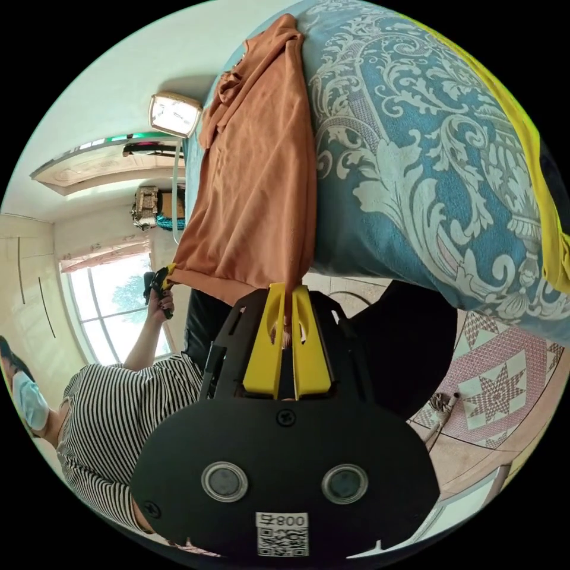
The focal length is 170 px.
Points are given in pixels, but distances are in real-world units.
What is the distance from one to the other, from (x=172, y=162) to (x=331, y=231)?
2.312 meters

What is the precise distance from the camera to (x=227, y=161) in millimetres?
317

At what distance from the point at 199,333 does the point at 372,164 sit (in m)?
0.542

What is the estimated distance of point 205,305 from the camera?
503mm

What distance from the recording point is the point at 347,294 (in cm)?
79.6

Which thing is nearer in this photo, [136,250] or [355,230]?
[355,230]

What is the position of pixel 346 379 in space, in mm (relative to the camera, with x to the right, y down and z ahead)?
(26, 37, 61)

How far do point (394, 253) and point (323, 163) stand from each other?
116 mm

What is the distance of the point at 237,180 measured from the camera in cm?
30.0

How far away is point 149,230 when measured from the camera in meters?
2.302

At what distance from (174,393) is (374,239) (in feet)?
1.447

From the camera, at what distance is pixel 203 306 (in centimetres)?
50.2

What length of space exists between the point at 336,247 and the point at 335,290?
72.7 centimetres

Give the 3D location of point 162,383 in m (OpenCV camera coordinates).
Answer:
(-0.280, 0.215, 0.282)

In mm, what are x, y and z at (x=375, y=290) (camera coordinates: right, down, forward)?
(391, 2, 658)

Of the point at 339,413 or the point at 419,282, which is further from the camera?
the point at 419,282

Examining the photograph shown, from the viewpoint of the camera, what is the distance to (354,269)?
0.163m

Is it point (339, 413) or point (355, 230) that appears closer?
point (339, 413)

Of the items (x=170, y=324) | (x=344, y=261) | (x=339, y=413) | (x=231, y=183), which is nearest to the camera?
(x=339, y=413)

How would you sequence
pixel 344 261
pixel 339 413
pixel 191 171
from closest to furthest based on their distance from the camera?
1. pixel 339 413
2. pixel 344 261
3. pixel 191 171

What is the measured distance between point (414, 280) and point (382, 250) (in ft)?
0.125

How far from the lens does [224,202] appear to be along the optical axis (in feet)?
1.149

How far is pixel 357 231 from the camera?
0.440ft
